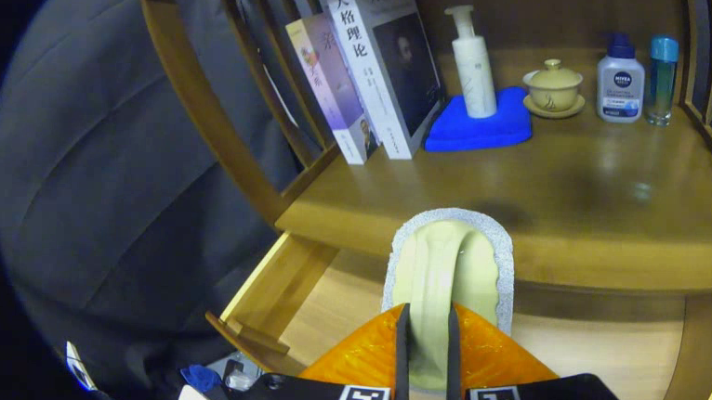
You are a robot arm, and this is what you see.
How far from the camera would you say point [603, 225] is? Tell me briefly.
7.3 in or so.
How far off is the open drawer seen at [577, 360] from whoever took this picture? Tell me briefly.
Depth: 7.5 in.
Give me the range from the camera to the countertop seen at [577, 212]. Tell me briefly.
Looks like 8.2 in.
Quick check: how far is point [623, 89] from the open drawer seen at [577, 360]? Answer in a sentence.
I get 13.8 in.
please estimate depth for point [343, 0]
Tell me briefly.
Close to 9.9 in.
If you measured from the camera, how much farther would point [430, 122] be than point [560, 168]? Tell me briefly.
About 5.5 in further away.
